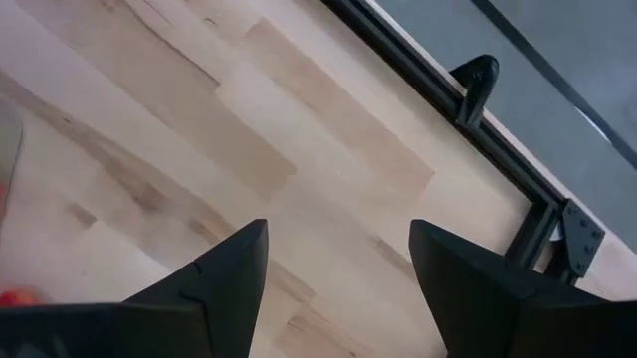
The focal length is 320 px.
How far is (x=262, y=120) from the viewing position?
0.937ft

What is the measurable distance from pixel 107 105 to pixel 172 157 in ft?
0.208

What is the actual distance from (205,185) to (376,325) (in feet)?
0.649

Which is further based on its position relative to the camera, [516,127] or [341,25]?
[516,127]

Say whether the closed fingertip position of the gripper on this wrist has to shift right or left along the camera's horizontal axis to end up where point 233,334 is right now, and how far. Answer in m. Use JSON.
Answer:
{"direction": "left", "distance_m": 0.029}

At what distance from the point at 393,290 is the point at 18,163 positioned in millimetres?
321

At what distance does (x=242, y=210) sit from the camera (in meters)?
0.275

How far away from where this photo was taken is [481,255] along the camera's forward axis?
0.078m

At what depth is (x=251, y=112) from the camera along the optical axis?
28.3 cm

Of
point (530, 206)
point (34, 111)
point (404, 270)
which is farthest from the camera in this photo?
point (530, 206)

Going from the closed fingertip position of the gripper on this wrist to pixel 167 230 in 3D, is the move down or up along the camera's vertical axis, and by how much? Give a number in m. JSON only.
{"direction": "down", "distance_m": 0.024}

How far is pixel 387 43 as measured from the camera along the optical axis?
307 millimetres

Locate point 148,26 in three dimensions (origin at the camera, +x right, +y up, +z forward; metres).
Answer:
(-0.141, 0.125, 0.268)

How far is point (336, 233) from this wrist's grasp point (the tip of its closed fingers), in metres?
0.188

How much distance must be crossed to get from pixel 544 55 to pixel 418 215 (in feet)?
5.523

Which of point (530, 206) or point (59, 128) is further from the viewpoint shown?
point (530, 206)

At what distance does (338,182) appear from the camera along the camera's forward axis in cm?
29.8

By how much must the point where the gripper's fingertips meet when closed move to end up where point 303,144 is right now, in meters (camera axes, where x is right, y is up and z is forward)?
(-0.023, 0.047, 0.184)

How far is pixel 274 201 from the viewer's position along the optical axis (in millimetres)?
282

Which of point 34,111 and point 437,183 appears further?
point 437,183

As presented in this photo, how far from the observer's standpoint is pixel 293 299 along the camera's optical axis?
0.279 m

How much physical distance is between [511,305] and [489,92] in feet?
0.973

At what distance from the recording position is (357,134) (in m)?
0.307

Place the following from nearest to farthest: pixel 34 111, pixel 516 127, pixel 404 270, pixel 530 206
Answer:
pixel 34 111
pixel 404 270
pixel 530 206
pixel 516 127

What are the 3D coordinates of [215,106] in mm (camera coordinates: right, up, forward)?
(-87, 60, 276)

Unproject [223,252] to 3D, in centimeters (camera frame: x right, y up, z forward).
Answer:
(-2.3, -1.8, 7.9)

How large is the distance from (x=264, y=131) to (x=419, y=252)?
0.211 meters
